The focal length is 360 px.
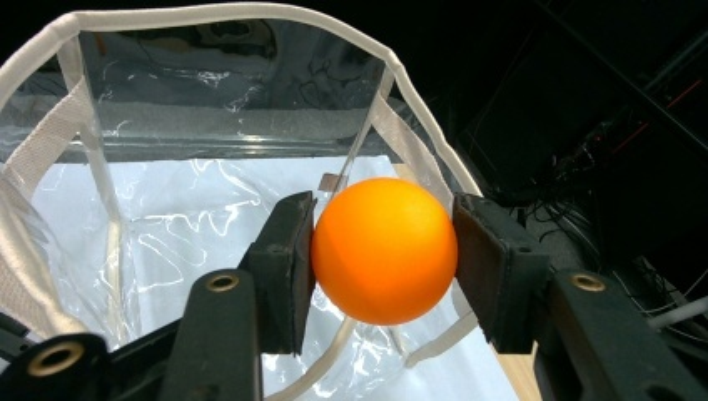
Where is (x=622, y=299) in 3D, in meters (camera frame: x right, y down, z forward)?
(0.047, 0.017, 0.063)

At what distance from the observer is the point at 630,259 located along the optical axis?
4.428ft

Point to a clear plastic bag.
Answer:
[167, 218]

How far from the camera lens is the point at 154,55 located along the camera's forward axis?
0.260 m

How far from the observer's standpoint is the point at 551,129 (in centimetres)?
134.4

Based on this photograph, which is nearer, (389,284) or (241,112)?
(389,284)

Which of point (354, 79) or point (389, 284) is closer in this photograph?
point (389, 284)

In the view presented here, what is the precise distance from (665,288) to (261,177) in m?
1.815

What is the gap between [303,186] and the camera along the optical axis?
1.477ft

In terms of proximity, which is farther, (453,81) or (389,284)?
(453,81)

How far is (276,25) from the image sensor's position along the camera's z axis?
284 mm

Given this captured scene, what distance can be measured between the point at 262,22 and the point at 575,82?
1.259 m

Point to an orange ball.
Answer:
(384, 251)

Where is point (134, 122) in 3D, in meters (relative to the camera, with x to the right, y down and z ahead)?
(-0.188, -0.068, 0.311)

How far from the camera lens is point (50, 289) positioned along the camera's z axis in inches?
4.34

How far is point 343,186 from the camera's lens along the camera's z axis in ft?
1.368

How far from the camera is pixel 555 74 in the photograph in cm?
121.3

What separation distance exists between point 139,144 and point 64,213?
9.0 centimetres

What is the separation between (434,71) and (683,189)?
3.070 feet
